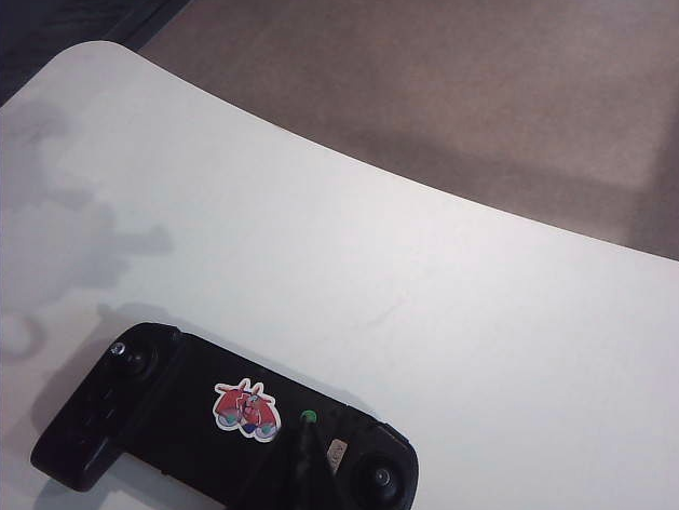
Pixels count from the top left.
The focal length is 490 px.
- depth diff the spot at pixel (556, 356) - the spot at pixel (351, 462): 5.7 cm
- the spot at pixel (501, 105) vs the spot at pixel (450, 255) nearer: The spot at pixel (450, 255)
- camera range gap the spot at pixel (320, 13) over the spot at pixel (284, 264): 122.8 cm
- measured distance the spot at pixel (320, 13) to the spot at pixel (568, 171): 93.5 cm
- the spot at pixel (284, 264)–the spot at pixel (450, 255) distance: 12.9 cm
- the spot at pixel (568, 171) camera range: 128.3 cm
- line length the spot at pixel (351, 462) to the spot at pixel (501, 105): 132.3 cm
